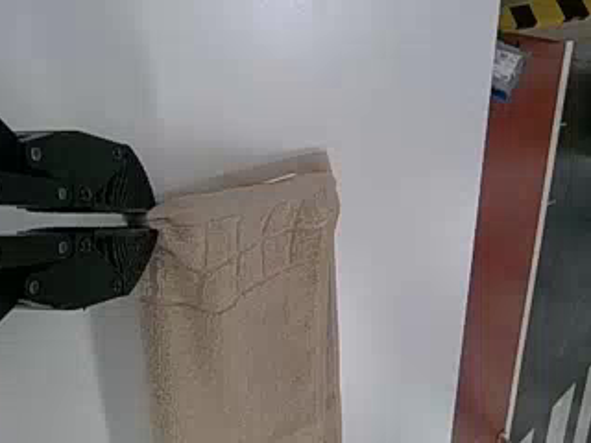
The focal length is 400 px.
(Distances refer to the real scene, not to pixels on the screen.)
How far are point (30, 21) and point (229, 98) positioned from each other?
116mm

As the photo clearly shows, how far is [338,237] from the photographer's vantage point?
0.347 meters

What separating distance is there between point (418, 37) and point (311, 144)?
0.146 metres

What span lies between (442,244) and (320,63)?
0.246m

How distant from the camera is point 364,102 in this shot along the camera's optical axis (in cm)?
33.4

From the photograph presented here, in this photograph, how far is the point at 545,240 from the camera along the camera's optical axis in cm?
283.0

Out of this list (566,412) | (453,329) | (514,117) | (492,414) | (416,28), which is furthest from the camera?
(566,412)

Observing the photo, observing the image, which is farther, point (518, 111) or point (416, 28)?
point (518, 111)

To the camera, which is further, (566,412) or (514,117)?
(566,412)

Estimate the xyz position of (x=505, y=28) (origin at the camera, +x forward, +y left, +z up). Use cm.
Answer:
(181.7, -95.6, 88.1)

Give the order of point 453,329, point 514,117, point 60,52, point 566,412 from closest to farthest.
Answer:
point 60,52, point 453,329, point 514,117, point 566,412

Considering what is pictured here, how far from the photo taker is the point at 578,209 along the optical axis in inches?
123.76

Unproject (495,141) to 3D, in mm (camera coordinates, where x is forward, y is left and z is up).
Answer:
(2077, -1039, 417)

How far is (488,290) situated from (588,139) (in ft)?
4.965

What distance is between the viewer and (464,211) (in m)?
0.452

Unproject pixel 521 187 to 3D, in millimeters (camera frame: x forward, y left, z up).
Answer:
(2402, -1356, 205)

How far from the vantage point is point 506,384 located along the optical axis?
2.966 meters

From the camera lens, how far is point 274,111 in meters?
0.289

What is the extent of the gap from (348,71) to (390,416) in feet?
1.232

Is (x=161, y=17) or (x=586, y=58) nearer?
(x=161, y=17)

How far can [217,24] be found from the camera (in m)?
0.254

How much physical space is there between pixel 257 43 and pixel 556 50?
2.694 m

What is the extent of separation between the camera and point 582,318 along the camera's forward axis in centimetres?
383.9
